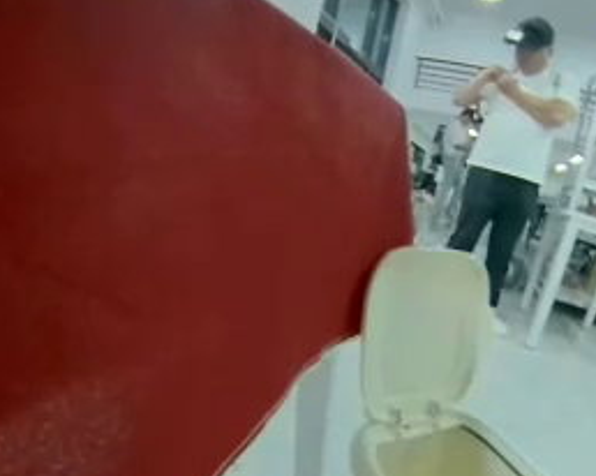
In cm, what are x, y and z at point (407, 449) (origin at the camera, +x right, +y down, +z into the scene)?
(13.5, 27.7, 38.5)

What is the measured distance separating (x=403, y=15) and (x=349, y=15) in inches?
76.41

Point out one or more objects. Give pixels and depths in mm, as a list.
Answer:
- bin (451,470): 391 mm

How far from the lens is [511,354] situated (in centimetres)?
141.9

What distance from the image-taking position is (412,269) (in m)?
0.361

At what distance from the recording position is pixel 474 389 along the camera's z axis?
41.1 centimetres

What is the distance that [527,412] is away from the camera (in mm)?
966

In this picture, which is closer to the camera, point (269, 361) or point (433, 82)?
point (269, 361)

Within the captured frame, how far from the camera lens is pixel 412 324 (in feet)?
1.237

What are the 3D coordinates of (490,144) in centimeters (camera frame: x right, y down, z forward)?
(91.2, -50.7, 157.4)

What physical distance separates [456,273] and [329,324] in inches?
6.24

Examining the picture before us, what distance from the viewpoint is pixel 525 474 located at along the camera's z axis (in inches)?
11.82

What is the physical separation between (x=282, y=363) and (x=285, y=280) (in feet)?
0.237

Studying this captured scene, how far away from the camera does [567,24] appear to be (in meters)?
5.330

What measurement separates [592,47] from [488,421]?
7.926 m

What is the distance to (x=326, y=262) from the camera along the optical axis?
0.321 m

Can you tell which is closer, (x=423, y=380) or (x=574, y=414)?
(x=423, y=380)

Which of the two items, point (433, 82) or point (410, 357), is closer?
point (410, 357)
